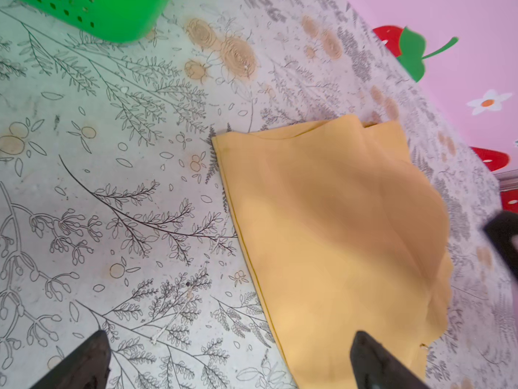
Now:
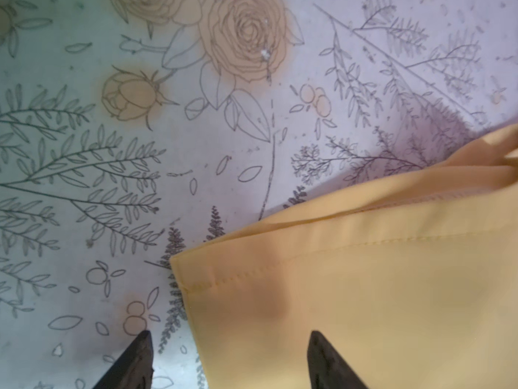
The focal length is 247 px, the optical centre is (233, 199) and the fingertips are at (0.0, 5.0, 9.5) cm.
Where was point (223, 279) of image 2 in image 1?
[237, 149]
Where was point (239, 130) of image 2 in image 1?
[237, 94]
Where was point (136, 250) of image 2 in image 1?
[196, 132]
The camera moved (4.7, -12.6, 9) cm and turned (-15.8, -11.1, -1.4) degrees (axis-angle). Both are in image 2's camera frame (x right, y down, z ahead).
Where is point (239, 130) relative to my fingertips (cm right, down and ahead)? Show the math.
Same point in image 1: (237, 94)
Lens distortion: small, but non-square pixels can throw off triangulation
Depth by eye ≈ 10.6 cm
Right of the camera ≈ 0.3 cm
Down from the camera ≈ -2.8 cm
Offset = (right, down, depth) - fingertips = (0.3, -2.8, 10.6) - (0.0, 5.0, 9.5) = (0.3, -7.8, 1.1) cm
Between the fingers? no
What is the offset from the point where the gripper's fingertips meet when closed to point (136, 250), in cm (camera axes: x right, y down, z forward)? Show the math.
Same point in image 1: (196, 132)
Lens distortion: small
With the camera's turn undone = (196, 132) rotated by (15.8, 11.1, 1.4) degrees = (246, 51)
Parallax in y = 51 - 250 = -199 px
Pixels from centre = 51 - 199 = -148 px
Depth = (focal length × move down - pixels from centre × move ahead) / parallax = (247 × (-12.6) - (-148) × 9) / (-199) = (-3112.2 - (-1332)) / (-199) = -1780.2 / (-199) = 8.9 cm
Right of the camera = (x - centre x) × depth / focal length = (136 - 233) × 8.9 / 247 = -3.5 cm
Down from the camera = (y - centre y) × depth / focal length = (250 - 199) × 8.9 / 247 = 1.8 cm
Offset = (right, down, depth) - fingertips = (-3.5, 1.8, 8.9) - (0.0, 5.0, 9.5) = (-3.5, -3.2, -0.6) cm
Between the fingers? no
